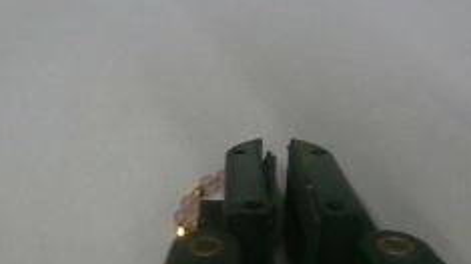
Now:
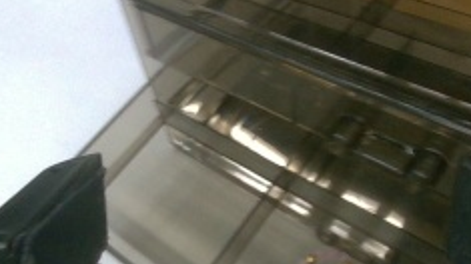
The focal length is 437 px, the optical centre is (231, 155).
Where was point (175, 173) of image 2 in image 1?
out of view
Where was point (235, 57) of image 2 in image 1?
out of view
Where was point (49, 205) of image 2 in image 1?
on the gripper
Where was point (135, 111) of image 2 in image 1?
out of view
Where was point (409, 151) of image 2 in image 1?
out of view
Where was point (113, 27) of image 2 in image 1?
out of view
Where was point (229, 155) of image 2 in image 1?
out of view
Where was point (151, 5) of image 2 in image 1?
out of view
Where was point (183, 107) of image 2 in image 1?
out of view
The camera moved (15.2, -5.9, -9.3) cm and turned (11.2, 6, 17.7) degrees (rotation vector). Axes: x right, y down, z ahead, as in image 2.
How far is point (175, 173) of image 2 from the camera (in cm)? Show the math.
Match in image 1: out of view, so can't triangulate
Estimated depth ≈ 24.6 cm
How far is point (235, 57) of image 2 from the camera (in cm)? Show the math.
Match in image 1: out of view, so can't triangulate
Estimated depth ≈ 15.7 cm
